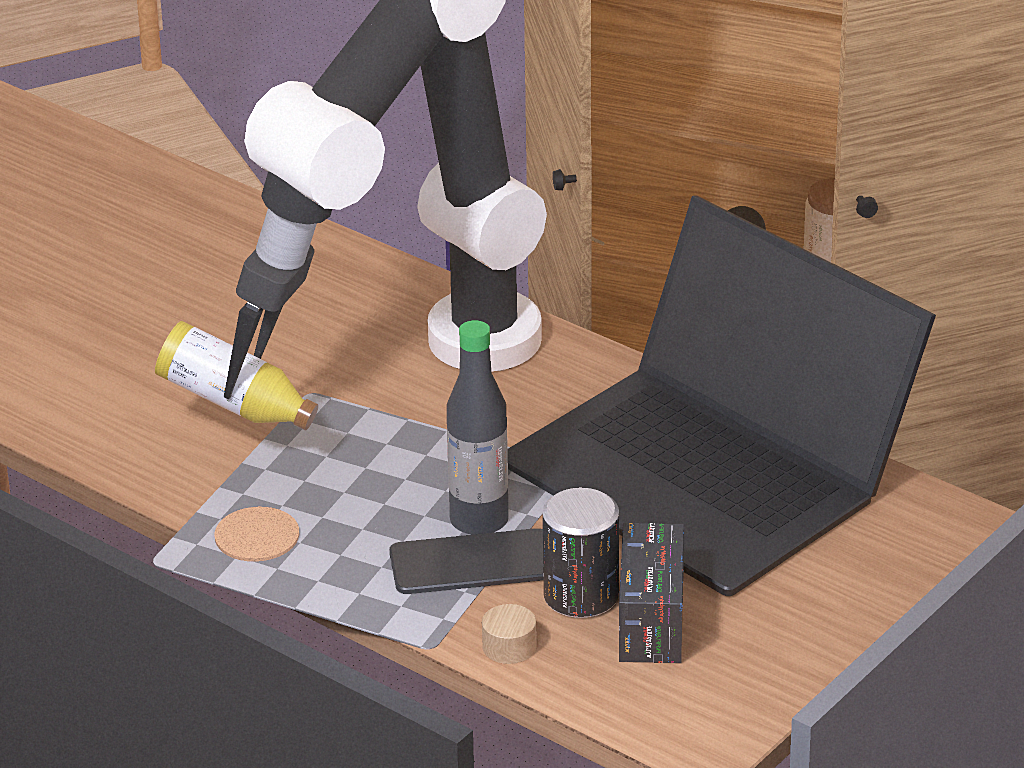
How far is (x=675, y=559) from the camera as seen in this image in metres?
3.350

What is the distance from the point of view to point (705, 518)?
3502 millimetres

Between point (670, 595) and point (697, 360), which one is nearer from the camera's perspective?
point (670, 595)

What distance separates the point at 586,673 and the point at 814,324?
47.7 centimetres

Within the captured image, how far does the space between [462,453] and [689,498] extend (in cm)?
24.7

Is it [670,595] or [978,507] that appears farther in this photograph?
[978,507]

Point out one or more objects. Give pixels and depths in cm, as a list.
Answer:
- can (580, 552): 334.4 cm
- phone (467, 561): 345.6 cm

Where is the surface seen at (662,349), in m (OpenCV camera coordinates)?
(0.160, -0.037, 3.696)

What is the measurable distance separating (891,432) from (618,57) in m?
1.456

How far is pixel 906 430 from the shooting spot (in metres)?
4.582

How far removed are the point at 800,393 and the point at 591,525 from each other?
35.2cm

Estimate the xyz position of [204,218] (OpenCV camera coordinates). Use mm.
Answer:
(-354, -191, 4002)

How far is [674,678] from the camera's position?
3319 millimetres

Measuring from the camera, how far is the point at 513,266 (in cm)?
368.4

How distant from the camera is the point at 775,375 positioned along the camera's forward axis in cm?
360.0

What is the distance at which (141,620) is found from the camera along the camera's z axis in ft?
9.644

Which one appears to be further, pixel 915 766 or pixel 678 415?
pixel 678 415

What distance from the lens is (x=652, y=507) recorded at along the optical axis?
11.542ft
